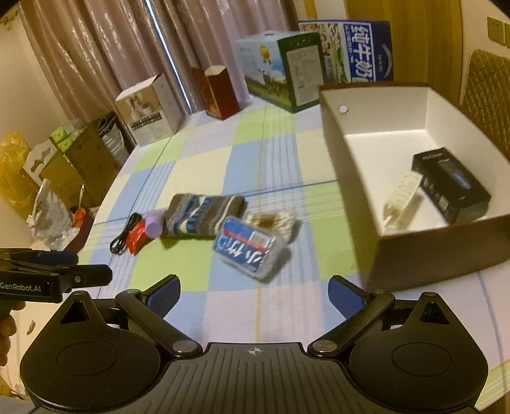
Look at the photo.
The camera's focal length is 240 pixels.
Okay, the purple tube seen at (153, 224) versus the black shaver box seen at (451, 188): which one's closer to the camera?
the black shaver box
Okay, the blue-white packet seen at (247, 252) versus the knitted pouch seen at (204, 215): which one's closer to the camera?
the blue-white packet
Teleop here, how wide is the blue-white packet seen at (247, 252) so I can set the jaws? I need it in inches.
2.3 inches
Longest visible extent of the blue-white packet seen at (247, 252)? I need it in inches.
3.4 inches
